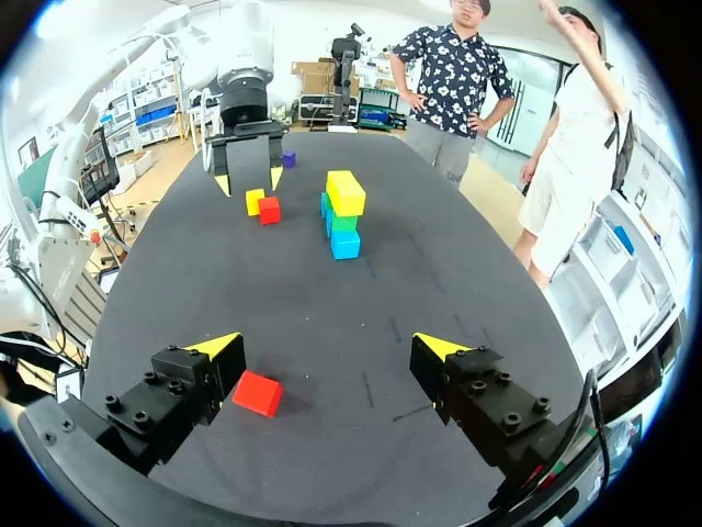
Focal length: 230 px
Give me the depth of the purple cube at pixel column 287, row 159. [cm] Roughly 47.4 centimetres.
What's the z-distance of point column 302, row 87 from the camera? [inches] Roughly 112.7 inches.
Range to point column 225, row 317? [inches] Roughly 8.8 inches.
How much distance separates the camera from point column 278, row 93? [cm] Roughly 310.5 centimetres.
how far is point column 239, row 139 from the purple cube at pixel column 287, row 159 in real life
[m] Roughly 0.169 metres.
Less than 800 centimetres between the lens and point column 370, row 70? Yes.
